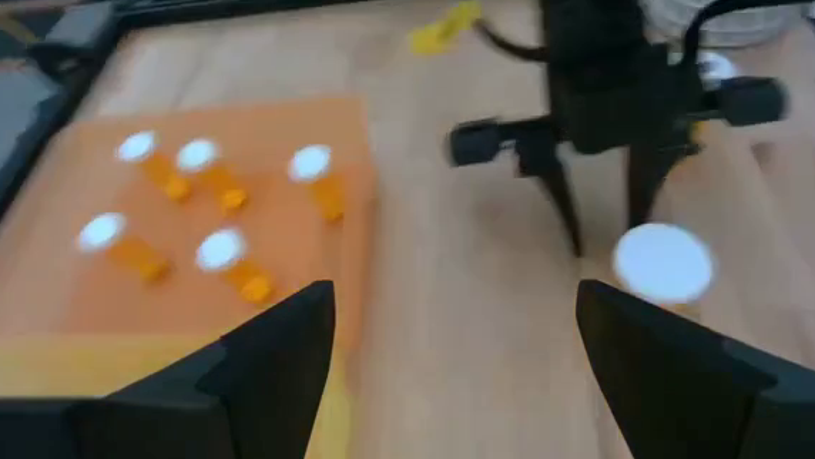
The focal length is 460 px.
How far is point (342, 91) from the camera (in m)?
0.440
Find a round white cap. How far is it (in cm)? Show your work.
Pixel: (309, 163)
Endpoints: (289, 163), (329, 163)
Span in pixels = 329 - 289 = 40 px
Physical span ~ 2.7 cm
Depth = focal length * physical span / span in pixels = 460 * 2.7 / 40 = 31.1 cm
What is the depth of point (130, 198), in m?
0.404
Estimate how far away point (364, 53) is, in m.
0.469
